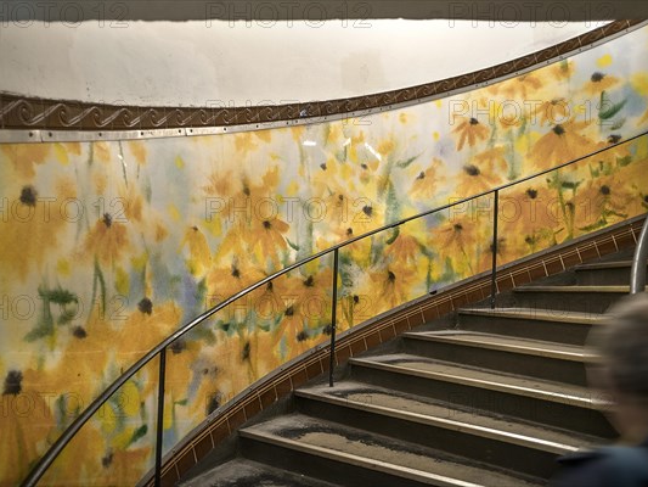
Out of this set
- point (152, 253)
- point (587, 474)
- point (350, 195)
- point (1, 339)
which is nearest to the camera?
point (587, 474)

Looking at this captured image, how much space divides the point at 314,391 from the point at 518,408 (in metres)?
1.22

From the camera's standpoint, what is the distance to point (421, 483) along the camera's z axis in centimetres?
305

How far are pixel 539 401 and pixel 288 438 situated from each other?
50.5 inches

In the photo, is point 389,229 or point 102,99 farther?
point 389,229

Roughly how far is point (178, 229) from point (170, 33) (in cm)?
105

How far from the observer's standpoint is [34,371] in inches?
122

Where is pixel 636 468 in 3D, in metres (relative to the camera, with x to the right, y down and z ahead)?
(0.38, 0.27, 0.85)

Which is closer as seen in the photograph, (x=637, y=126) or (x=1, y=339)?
(x=1, y=339)

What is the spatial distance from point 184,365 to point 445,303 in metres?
1.98

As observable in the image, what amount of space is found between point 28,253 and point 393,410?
1.94 metres

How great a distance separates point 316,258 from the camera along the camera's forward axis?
435cm

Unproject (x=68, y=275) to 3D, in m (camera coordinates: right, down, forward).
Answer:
(-1.19, 0.15, 3.23)

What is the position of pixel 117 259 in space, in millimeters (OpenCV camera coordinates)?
(-1019, 81, 3421)

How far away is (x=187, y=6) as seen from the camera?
7.40 feet

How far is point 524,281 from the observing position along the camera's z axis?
4.91m

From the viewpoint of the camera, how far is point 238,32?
13.3ft

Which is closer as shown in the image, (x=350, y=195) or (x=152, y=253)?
(x=152, y=253)

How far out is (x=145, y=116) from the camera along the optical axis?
3567 millimetres

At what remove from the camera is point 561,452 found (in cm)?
294

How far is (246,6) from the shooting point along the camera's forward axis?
7.49ft

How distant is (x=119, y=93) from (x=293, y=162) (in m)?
1.22

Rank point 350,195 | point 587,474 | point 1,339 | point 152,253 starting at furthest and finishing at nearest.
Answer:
point 350,195 → point 152,253 → point 1,339 → point 587,474
